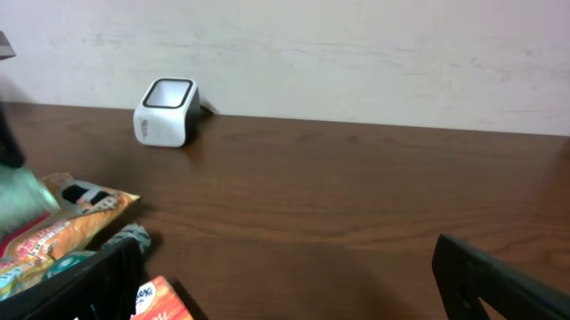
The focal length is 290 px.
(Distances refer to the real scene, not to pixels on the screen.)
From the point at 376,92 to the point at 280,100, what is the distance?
18.6 cm

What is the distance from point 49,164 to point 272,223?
354mm

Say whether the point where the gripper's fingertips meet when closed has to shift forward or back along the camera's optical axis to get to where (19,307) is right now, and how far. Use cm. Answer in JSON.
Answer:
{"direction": "back", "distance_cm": 4.0}

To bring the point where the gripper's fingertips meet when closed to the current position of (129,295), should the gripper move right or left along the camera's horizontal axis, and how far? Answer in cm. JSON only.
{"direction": "left", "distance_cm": 4.6}

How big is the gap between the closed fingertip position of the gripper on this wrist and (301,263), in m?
0.209

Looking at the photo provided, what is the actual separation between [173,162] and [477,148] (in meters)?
0.523

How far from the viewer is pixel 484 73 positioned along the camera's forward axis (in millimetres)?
523

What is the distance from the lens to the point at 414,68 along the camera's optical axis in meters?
0.529

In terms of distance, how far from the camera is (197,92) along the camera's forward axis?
1.688 ft

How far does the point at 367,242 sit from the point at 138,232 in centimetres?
23.9

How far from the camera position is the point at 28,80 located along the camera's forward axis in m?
0.606

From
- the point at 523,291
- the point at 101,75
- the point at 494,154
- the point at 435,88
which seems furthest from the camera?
the point at 101,75

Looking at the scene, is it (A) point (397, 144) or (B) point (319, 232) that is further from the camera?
(A) point (397, 144)

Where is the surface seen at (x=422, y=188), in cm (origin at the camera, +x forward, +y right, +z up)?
(40.7, 19.8, -4.1)

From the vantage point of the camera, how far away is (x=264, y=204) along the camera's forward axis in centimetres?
36.7

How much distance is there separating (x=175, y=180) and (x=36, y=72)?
459 mm

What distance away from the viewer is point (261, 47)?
20.99 inches

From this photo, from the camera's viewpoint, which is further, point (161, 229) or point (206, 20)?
point (206, 20)

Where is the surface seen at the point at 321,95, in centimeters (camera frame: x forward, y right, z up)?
(56.8, 7.7, 12.4)

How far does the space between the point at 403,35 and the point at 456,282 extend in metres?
0.514

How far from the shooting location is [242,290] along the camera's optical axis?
0.263 metres

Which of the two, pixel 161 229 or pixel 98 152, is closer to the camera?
pixel 161 229

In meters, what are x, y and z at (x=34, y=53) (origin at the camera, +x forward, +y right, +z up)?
(0.576, -0.499, 0.212)

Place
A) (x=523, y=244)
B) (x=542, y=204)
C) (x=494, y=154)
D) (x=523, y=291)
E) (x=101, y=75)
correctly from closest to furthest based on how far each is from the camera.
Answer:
(x=523, y=291), (x=523, y=244), (x=542, y=204), (x=494, y=154), (x=101, y=75)

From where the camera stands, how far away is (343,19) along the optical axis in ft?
1.633

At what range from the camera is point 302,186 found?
0.402 metres

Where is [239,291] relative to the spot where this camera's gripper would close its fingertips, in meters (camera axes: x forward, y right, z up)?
(0.167, -0.039, -0.086)
